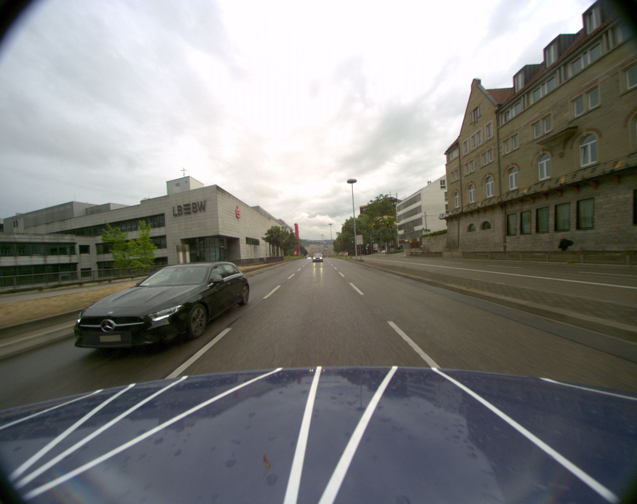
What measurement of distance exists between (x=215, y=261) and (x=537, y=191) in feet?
127

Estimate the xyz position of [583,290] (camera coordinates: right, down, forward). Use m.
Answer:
(8.95, 1.20, 7.59)

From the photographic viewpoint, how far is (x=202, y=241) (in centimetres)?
3622

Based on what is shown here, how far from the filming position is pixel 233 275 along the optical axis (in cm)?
662

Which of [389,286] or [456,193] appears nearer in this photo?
[389,286]

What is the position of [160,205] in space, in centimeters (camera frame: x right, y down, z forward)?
(-2684, -827, 3778)

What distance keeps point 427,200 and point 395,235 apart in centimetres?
1234

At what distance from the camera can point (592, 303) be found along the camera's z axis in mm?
5883

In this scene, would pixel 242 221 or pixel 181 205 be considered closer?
pixel 181 205

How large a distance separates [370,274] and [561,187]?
1753 centimetres

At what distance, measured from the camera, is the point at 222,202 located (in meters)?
35.1

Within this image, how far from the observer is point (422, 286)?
32.1 feet

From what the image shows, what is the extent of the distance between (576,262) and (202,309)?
21504 millimetres

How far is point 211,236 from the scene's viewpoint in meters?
36.0

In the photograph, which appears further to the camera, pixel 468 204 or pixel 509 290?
pixel 468 204

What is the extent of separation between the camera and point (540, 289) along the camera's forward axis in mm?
7961

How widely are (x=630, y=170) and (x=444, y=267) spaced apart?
12.1m

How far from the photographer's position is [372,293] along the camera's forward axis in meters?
8.57

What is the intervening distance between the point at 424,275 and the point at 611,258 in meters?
11.1

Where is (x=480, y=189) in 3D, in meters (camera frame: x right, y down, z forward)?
(20.40, -8.29, 28.40)

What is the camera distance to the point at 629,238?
48.4 feet

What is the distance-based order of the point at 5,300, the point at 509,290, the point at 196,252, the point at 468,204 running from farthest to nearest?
the point at 196,252
the point at 468,204
the point at 5,300
the point at 509,290

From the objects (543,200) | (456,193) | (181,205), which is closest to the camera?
(543,200)
